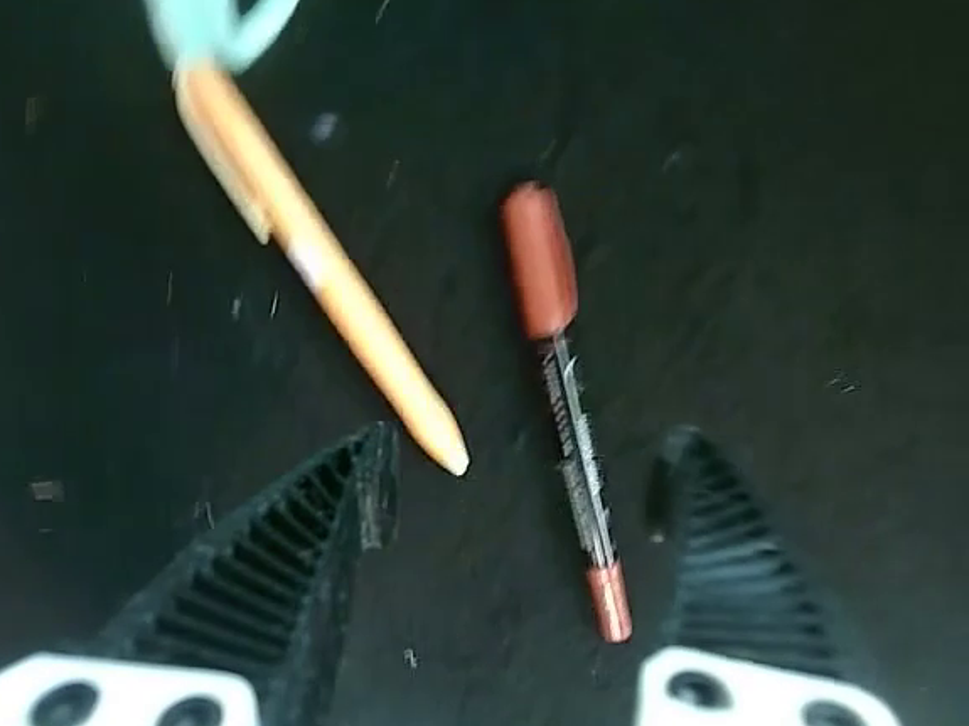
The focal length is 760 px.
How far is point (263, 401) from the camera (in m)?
0.227
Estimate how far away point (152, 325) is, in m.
0.220
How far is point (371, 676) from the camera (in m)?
0.240
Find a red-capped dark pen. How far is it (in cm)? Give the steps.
Location: (543, 272)
Endpoints: (527, 182), (610, 641)
Span in pixels = sqrt((610 - 527)**2 + (641 - 182)**2) = 466 px
Physical span ~ 14.9 cm
Distance from the camera = focal length * physical span / span in pixels = 760 * 14.9 / 466 = 24.3 cm
